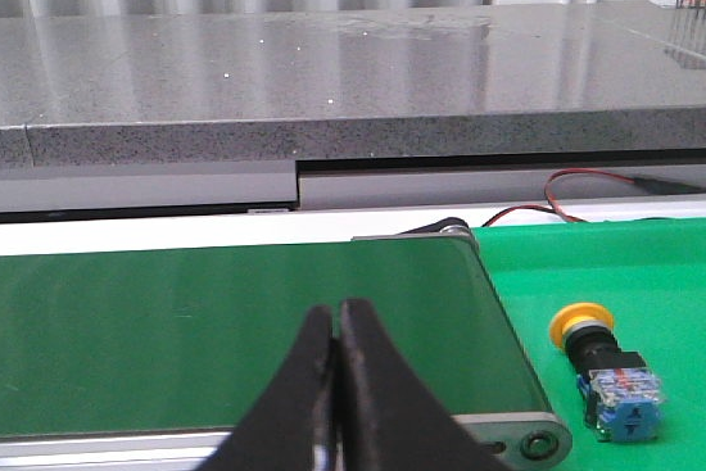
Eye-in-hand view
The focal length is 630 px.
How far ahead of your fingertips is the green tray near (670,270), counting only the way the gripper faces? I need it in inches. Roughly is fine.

About 13 inches along the axis.

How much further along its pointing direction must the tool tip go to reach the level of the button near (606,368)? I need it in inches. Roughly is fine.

Roughly 7 inches.

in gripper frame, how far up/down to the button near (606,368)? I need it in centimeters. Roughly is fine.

In the gripper's frame, the vertical correction needed to align with the button near (606,368) is 14 centimeters down.

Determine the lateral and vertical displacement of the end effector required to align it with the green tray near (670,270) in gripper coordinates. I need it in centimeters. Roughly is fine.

It's 25 centimeters to the right and 16 centimeters down in the gripper's frame.

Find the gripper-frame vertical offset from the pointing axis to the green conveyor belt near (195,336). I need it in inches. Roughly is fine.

Shift 5 inches down.

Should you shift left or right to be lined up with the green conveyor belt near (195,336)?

Going by the photo, left.

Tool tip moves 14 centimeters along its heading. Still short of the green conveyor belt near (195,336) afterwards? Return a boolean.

True

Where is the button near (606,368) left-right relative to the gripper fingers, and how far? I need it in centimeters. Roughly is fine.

Best guess: 14 centimeters to the right.

